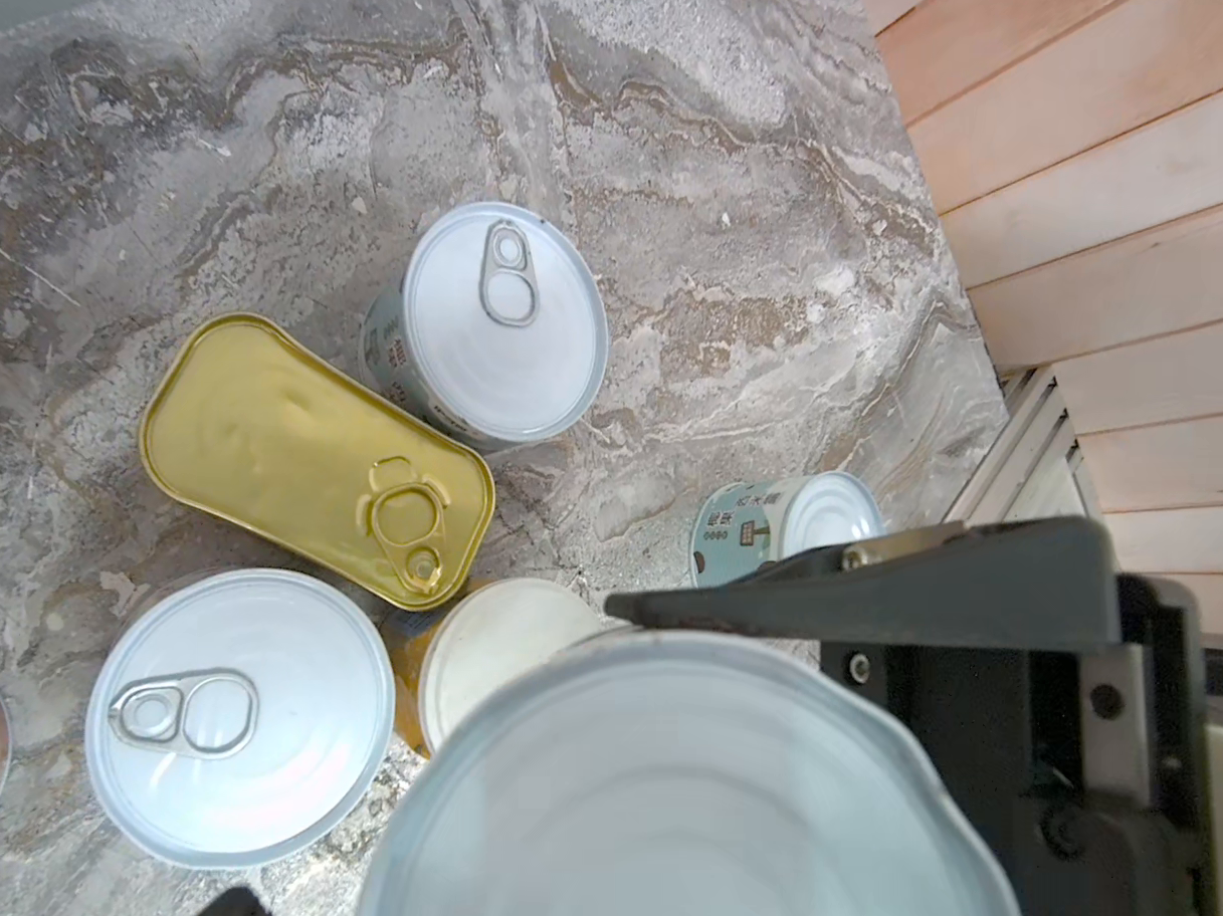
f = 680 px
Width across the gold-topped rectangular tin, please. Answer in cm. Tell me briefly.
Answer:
Probably around 5.2 centimetres.
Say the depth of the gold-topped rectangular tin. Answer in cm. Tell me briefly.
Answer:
I'd say 20.3 centimetres.
